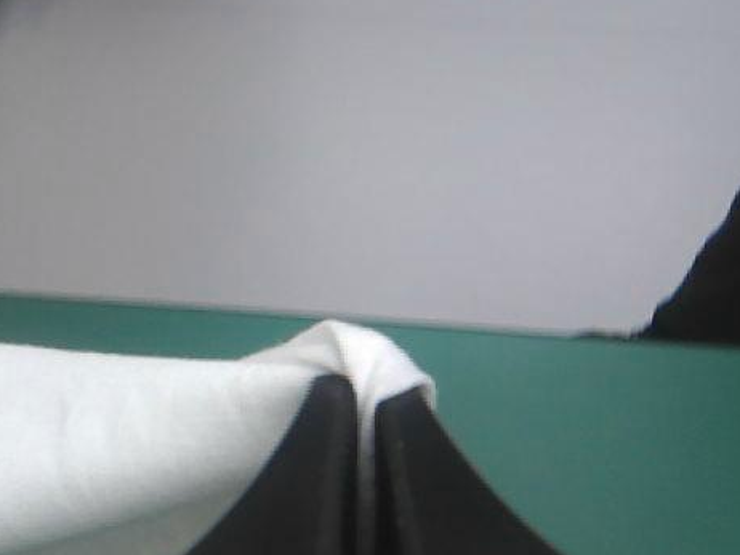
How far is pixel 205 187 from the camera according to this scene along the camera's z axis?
1469 mm

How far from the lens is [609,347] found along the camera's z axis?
0.507 meters

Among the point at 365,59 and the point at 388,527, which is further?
the point at 365,59

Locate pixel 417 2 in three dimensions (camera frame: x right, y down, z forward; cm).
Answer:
(11.5, -67.0, 189.2)

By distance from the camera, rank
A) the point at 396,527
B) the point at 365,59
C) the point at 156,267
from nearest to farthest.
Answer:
the point at 396,527 → the point at 156,267 → the point at 365,59

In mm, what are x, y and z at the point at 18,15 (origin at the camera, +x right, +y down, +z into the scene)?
(-822, -614, 1805)

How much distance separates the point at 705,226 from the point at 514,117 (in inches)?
16.70

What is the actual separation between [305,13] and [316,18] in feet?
0.105

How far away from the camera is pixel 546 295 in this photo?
52.55 inches

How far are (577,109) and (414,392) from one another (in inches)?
64.63

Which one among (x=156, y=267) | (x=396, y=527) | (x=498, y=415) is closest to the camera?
(x=396, y=527)

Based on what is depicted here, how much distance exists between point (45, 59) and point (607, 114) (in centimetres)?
121.4

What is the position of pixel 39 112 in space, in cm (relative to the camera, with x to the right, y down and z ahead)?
(-67.4, -33.6, 158.4)

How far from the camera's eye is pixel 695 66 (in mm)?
1775

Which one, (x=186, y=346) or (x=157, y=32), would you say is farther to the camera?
(x=157, y=32)

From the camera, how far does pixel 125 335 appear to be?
0.492m

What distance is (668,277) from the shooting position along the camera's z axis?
1.370 meters

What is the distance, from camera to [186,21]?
5.953ft

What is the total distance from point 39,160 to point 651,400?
4.352 ft

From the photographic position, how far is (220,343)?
0.492 metres

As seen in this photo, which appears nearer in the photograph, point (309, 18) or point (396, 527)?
point (396, 527)

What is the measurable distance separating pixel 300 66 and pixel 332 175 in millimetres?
355

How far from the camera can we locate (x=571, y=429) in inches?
18.23
